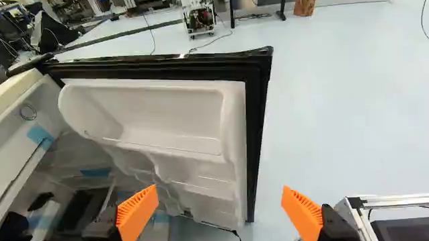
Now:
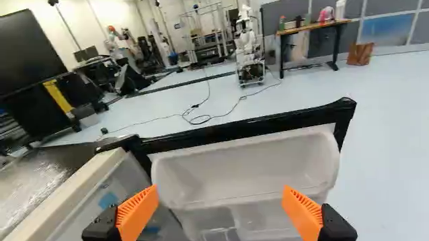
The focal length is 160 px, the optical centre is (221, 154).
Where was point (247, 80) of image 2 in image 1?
[196, 30]
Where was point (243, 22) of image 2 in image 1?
out of view
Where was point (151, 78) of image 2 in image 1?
[78, 29]
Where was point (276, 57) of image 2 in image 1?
[226, 2]
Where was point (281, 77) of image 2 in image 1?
[232, 27]
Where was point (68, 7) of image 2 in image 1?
out of view
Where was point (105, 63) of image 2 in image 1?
[12, 12]
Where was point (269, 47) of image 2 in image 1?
out of view
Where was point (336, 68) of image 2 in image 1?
[284, 18]
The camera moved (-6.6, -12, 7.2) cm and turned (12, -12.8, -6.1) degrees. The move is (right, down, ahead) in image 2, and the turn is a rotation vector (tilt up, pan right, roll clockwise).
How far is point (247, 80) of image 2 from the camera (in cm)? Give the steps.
Same point in image 1: (196, 30)
Lens distortion: small
With the camera's turn undone = (196, 30) rotated by (-12, 12.8, 6.1) degrees = (243, 77)
Shift in x = 243 - 247 = -4 px, too small to triangulate
Estimated depth ~ 291.7 cm
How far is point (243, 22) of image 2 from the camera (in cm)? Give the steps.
Same point in image 1: out of view, so can't triangulate
Estimated depth ~ 225.2 cm
